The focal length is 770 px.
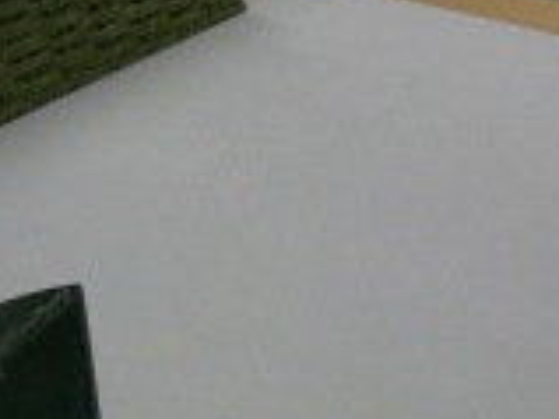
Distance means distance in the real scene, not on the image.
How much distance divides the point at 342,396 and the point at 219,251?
101mm

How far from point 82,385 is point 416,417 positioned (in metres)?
0.171

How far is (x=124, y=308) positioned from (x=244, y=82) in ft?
0.642

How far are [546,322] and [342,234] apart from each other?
99 millimetres

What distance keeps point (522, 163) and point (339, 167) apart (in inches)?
3.46

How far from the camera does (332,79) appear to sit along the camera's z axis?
0.454 metres

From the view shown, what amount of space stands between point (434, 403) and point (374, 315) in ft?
0.161

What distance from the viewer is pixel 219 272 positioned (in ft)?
1.062

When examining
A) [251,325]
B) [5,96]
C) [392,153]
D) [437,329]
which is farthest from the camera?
[5,96]

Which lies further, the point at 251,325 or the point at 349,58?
the point at 349,58

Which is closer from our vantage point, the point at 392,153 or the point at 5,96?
the point at 392,153

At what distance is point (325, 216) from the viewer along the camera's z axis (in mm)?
344

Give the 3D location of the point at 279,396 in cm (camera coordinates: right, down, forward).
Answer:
(0.1, 6.4, 26.2)

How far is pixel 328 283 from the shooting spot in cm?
30.6

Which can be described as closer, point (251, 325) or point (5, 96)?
point (251, 325)

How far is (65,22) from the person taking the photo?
0.472 m

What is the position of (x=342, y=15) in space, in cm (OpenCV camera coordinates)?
(4.6, -13.1, 53.0)

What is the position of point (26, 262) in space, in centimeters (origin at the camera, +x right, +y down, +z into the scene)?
(-10.8, 2.4, 35.3)

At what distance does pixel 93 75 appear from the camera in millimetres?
494

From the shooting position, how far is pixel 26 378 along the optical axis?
0.267 feet

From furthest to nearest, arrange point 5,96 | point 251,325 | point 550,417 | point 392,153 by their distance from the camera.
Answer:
point 5,96 > point 392,153 > point 251,325 > point 550,417

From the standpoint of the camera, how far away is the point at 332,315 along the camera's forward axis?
0.952 feet

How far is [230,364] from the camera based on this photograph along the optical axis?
0.913 ft
